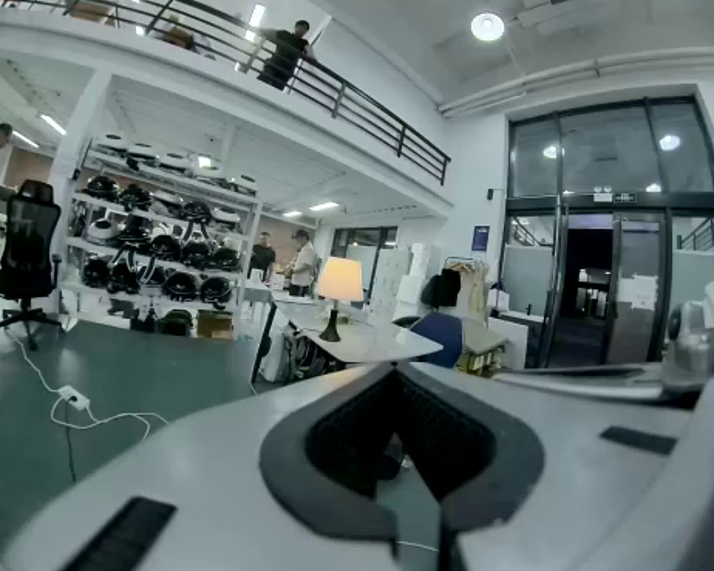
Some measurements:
Of the lamp at 339,282 and the spot at 405,126, the one with the larger depth is the spot at 405,126.
Of the spot at 518,75 and the spot at 257,379, the shallower in depth is the spot at 257,379.
As far as I can tell, the spot at 407,50 is 10 ft from the camera.
The spot at 197,206 sits 7 ft from the camera.
The spot at 452,119 lies at roughly 13 ft from the camera.
The distance from the camera to the spot at 549,254 comes out to 9 ft.
The distance from the spot at 549,254 to the lamp at 339,282 is 12 ft.
